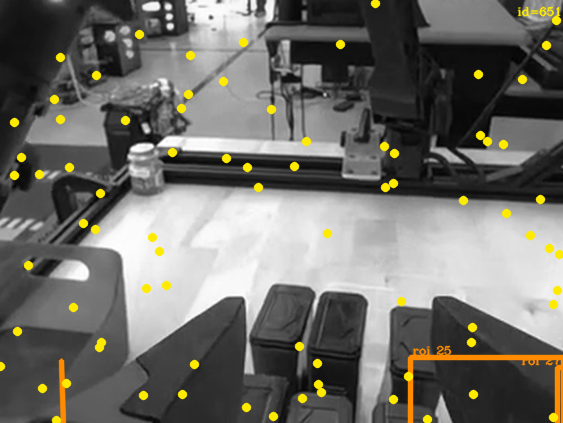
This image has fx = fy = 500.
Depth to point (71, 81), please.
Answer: Roughly 4.33 meters.
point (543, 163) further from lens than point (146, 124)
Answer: No.
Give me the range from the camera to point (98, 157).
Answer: Close to 3.12 meters.
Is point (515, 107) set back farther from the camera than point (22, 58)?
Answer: Yes.
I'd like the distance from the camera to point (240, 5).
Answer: 4.98 meters from the camera.
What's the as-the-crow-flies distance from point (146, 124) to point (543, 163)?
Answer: That's roughly 2.35 meters.
